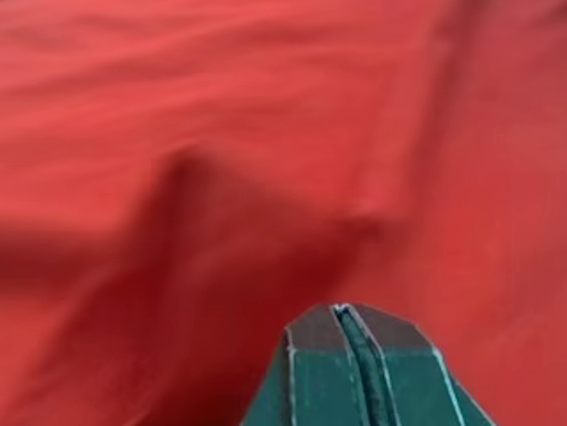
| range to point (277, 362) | 8 cm. |
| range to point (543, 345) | 14 cm. |
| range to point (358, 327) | 8 cm. |
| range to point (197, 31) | 27 cm. |
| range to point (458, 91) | 22 cm. |
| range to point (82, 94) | 24 cm. |
